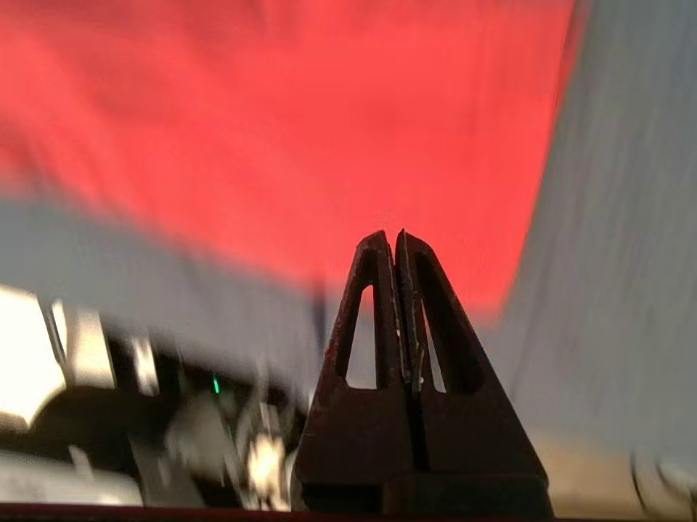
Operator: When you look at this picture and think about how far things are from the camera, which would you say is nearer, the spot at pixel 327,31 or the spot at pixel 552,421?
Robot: The spot at pixel 327,31
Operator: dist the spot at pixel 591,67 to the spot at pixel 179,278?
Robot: 20.0 centimetres
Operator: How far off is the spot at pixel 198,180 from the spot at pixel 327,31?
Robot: 8.1 centimetres
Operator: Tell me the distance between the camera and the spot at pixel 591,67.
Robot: 14.9 centimetres
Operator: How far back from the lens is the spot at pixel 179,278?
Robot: 24.0 centimetres
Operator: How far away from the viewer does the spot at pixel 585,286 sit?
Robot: 18.5 centimetres
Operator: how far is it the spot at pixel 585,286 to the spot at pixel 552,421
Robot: 8.6 centimetres
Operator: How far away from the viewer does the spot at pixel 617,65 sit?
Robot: 14.8 centimetres
